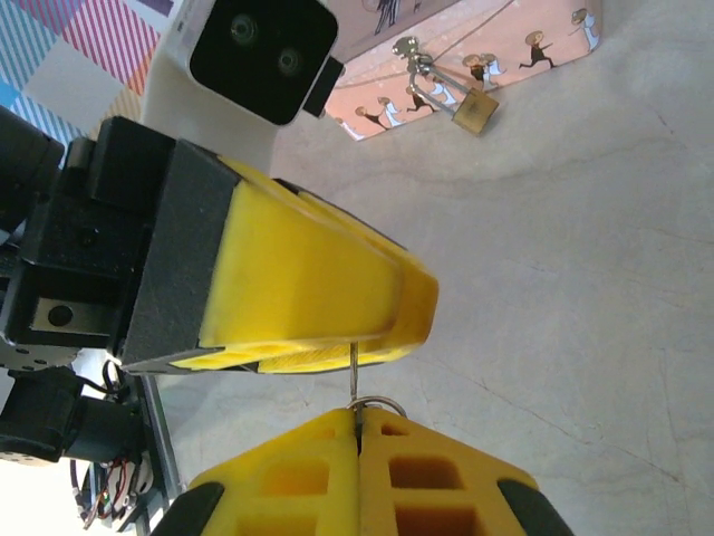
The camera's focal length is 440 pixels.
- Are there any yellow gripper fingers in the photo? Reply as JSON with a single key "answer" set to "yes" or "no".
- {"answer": "yes"}
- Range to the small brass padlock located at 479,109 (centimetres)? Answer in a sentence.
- The distance from the camera to the small brass padlock located at 479,109 is 34.5 centimeters.
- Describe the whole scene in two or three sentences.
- Two robot grippers with yellow fingers meet over a grey, faintly marked surface, with a thin metal piece and a ring between them. At the top, a pink box decorated with little cartoon figures has a padlock at its latch. Black robot parts, cables and a colourful patterned area show along the left side.
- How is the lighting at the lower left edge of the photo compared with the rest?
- The lower left edge is very bright and looks washed out, while most of the rest is evenly lit.
